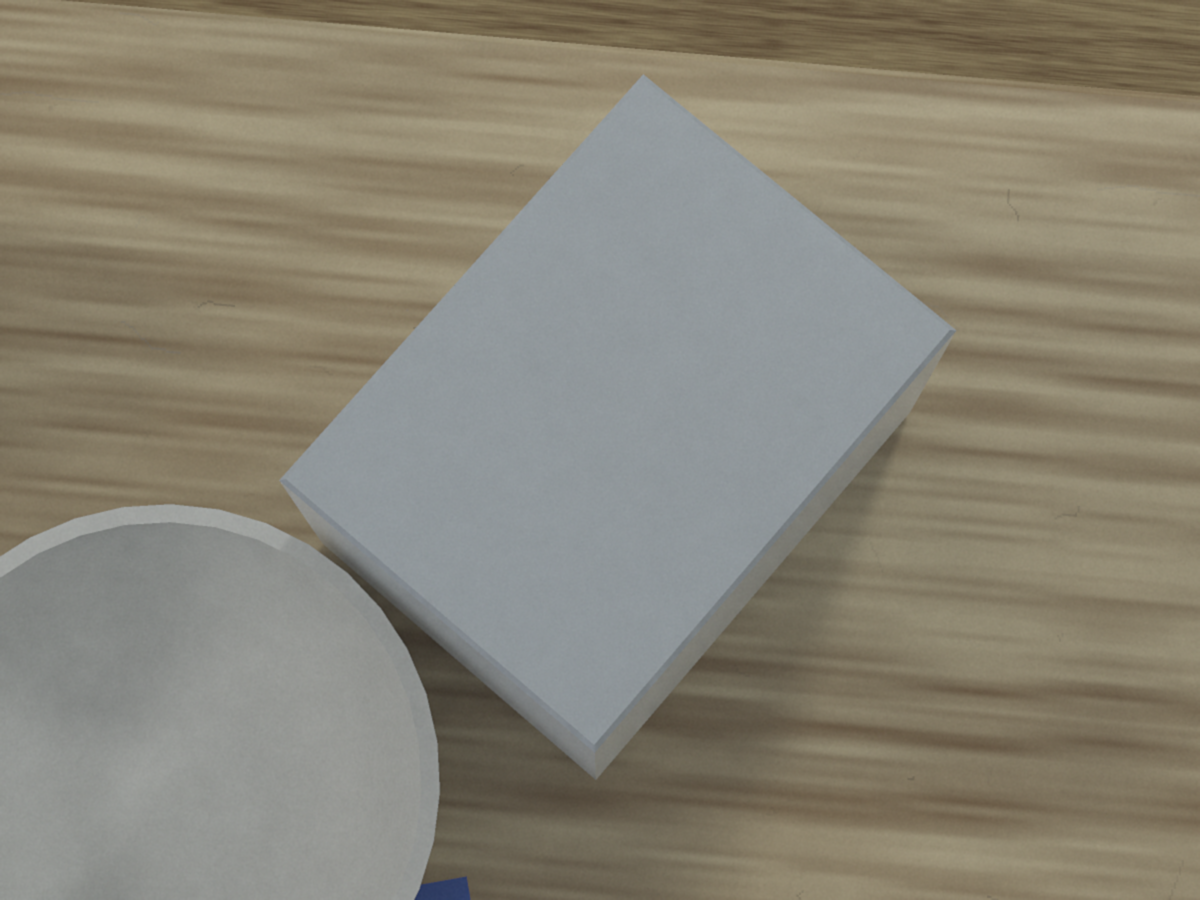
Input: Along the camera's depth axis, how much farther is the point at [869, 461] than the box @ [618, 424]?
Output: 65 millimetres.
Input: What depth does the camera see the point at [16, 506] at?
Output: 466 millimetres.
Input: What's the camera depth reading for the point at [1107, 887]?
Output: 453 millimetres.
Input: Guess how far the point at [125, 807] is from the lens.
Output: 451 millimetres.
